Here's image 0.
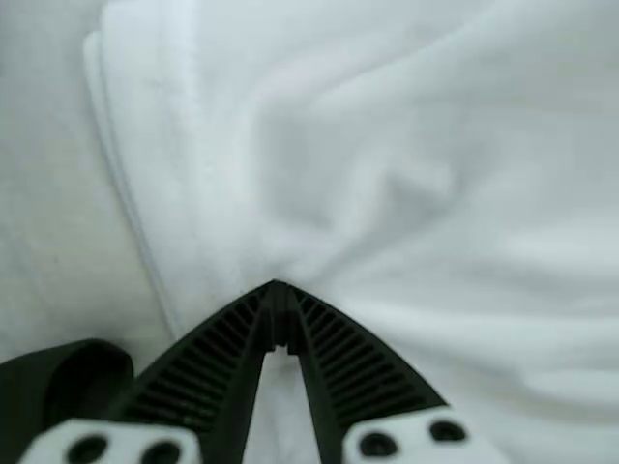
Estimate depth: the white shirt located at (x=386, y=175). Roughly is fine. about 11 centimeters
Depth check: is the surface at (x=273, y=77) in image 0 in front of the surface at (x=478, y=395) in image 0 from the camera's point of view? yes
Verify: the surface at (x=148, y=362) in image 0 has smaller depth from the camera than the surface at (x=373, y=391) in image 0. no
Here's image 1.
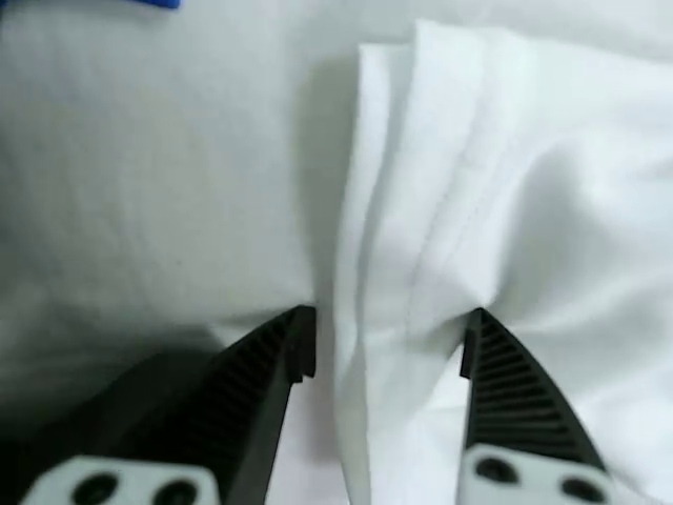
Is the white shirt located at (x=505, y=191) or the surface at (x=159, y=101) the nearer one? the surface at (x=159, y=101)
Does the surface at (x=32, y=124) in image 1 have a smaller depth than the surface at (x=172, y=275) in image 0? yes
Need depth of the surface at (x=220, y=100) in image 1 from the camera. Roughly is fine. about 10 centimeters
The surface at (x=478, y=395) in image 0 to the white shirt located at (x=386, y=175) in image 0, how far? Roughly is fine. about 8 centimeters
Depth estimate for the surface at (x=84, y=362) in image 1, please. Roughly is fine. about 13 centimeters
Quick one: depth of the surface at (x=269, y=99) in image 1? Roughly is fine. about 10 centimeters
